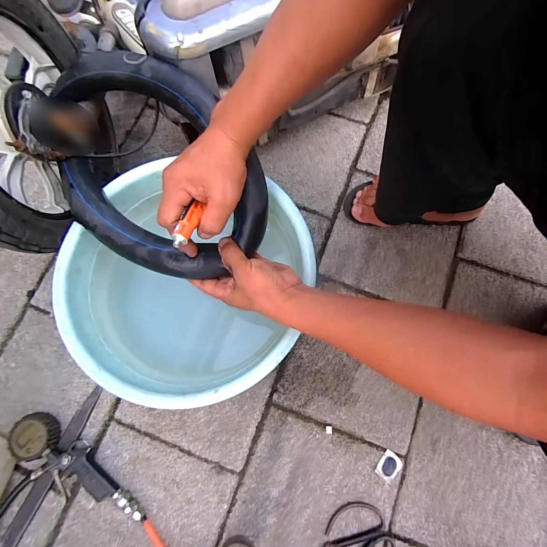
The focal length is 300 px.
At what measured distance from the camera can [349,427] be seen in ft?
1.703

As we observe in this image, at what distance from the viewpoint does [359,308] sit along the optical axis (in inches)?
13.19

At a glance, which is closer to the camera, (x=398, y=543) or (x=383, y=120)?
(x=398, y=543)

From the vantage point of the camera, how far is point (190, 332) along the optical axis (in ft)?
1.759

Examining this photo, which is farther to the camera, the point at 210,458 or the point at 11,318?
the point at 11,318

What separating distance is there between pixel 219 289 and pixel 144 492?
0.369m

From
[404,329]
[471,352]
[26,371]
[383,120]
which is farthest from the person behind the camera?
[383,120]

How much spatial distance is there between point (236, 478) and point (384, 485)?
243 millimetres

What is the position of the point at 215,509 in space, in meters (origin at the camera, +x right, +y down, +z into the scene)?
(-0.094, 0.381, 0.487)

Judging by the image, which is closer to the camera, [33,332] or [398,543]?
[398,543]

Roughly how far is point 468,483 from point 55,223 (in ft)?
2.494

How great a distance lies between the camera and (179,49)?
40.4 cm

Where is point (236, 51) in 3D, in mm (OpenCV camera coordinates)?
(-54, -321, 437)

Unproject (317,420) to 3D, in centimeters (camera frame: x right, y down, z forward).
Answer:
(7.5, 25.5, 52.2)

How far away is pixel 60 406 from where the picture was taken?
1.750 feet

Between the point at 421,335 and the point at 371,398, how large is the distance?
0.953ft

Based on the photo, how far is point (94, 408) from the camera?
530 mm

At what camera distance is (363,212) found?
60.6 cm

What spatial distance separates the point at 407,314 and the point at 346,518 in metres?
0.388

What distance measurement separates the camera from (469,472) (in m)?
0.486

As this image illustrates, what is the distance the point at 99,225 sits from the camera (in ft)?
1.389

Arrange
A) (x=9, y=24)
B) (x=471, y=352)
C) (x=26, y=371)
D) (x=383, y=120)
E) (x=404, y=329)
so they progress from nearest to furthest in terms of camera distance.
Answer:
(x=471, y=352), (x=404, y=329), (x=9, y=24), (x=26, y=371), (x=383, y=120)

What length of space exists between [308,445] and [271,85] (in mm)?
527
